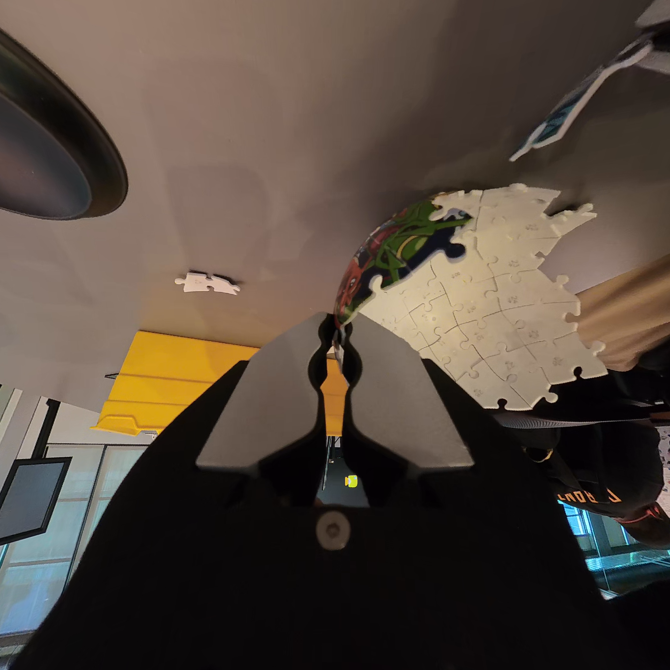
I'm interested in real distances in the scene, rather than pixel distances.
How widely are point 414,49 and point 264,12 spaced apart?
46 millimetres

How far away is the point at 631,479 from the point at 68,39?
1.764m

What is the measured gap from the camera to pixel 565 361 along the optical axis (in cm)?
15.1

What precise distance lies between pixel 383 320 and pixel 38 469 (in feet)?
5.778

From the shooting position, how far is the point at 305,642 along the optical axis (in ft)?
0.124

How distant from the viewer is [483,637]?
3.8 cm

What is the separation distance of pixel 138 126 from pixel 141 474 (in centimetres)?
12.8

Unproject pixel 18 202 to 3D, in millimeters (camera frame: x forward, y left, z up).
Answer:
(130, 147, 62)

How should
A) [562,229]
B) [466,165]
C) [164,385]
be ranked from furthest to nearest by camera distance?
[164,385] > [562,229] > [466,165]

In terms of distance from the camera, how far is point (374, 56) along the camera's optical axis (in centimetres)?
9.0

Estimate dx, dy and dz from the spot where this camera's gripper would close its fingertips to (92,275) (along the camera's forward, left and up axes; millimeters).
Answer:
(66, 180, 34)

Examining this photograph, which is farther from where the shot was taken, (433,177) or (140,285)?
(140,285)

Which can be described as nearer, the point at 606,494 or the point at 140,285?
the point at 140,285

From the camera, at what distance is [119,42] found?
0.288 ft

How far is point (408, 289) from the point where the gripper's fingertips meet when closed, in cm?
6.9

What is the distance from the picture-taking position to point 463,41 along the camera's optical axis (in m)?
0.087

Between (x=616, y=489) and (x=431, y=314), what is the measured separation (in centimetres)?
155.0

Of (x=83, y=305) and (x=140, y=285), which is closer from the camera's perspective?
(x=140, y=285)

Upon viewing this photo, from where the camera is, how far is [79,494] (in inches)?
145.81

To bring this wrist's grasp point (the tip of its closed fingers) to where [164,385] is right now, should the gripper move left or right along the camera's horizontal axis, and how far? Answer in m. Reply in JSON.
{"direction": "left", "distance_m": 0.176}

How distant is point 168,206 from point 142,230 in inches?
1.20

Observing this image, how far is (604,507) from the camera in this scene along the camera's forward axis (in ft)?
3.835

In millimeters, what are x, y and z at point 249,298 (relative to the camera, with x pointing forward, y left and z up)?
(237, 72, 30)

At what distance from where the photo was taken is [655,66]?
7.3 centimetres

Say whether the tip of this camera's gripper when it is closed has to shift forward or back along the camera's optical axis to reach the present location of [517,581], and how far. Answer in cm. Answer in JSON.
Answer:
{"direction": "back", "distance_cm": 9.9}

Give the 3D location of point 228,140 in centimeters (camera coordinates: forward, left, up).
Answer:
(11.6, 4.4, 8.0)

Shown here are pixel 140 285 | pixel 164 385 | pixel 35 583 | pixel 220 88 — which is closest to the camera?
pixel 220 88
